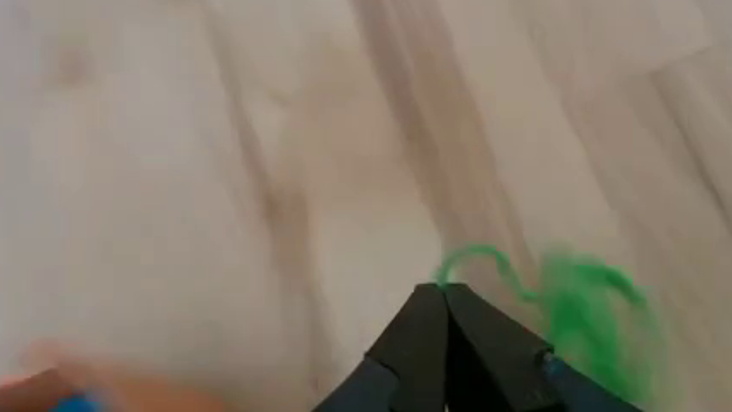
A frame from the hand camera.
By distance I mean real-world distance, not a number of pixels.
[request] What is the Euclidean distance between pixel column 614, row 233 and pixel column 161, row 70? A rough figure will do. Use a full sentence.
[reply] The 3D distance between pixel column 614, row 233 and pixel column 161, row 70 comes to 153 millimetres.
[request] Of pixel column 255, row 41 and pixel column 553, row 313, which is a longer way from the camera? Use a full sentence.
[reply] Of pixel column 255, row 41 and pixel column 553, row 313, the more distant from the viewpoint is pixel column 255, row 41.
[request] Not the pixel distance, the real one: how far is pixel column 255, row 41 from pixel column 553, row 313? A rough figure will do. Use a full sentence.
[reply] Taking depth into account, pixel column 255, row 41 and pixel column 553, row 313 are 126 millimetres apart.
